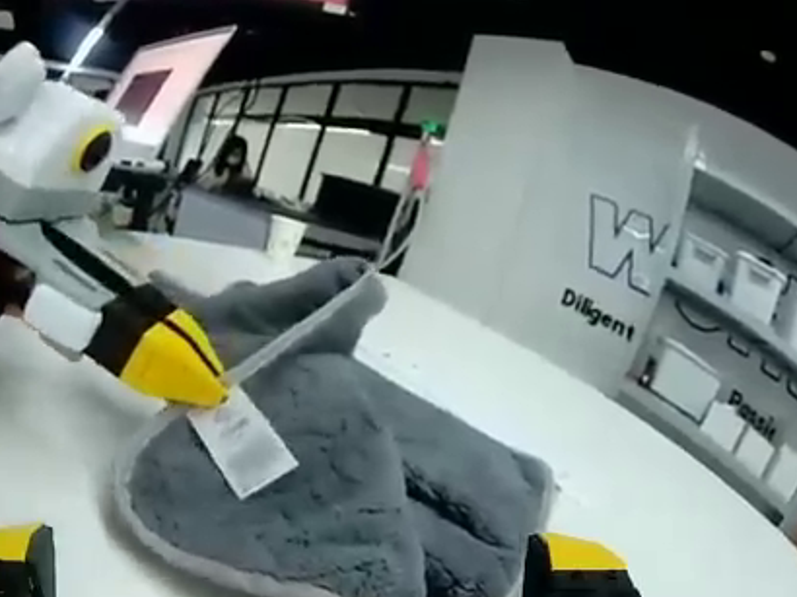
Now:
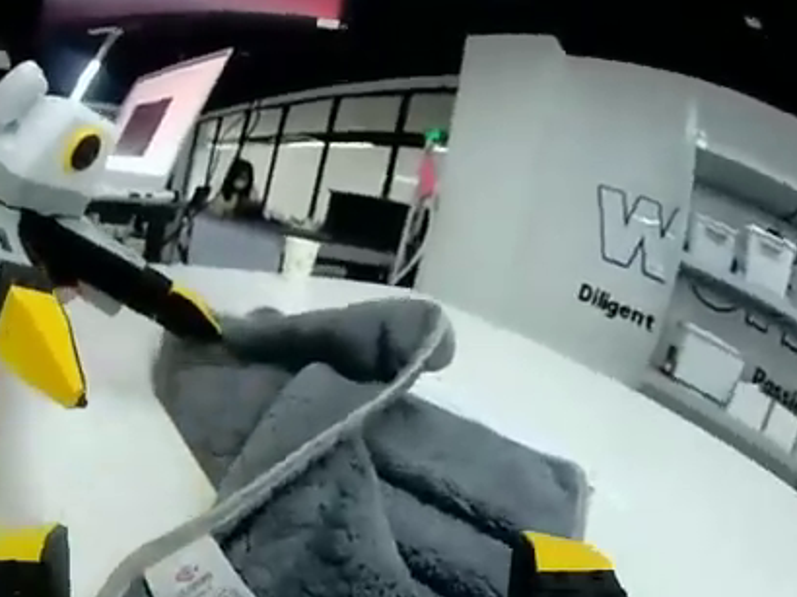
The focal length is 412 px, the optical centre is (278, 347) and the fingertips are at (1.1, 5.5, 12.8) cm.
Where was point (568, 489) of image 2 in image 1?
[533, 483]
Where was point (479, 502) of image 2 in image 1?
[441, 487]
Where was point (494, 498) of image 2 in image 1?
[457, 485]
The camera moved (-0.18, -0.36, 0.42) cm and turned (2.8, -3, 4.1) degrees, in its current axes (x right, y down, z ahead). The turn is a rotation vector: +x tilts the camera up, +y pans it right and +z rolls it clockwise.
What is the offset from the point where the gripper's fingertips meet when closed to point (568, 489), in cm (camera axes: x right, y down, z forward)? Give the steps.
Same point in image 1: (533, 483)
Lens distortion: too large to triangulate
Depth by eye ~ 21.2 cm
Right of the camera ~ 19.3 cm
Down from the camera ~ 9.4 cm
Offset = (right, down, depth) - fingertips = (19.3, 9.4, 21.2) - (1.1, 5.5, 12.8) = (18.2, 3.9, 8.4) cm
Between the fingers? no
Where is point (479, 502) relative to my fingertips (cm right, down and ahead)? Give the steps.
Same point in image 1: (441, 487)
Lens distortion: too large to triangulate
Depth by eye ~ 18.2 cm
Right of the camera ~ 10.2 cm
Down from the camera ~ 7.9 cm
Offset = (right, down, depth) - fingertips = (10.2, 7.9, 18.2) - (1.1, 5.5, 12.8) = (9.1, 2.4, 5.4) cm
Between the fingers? no
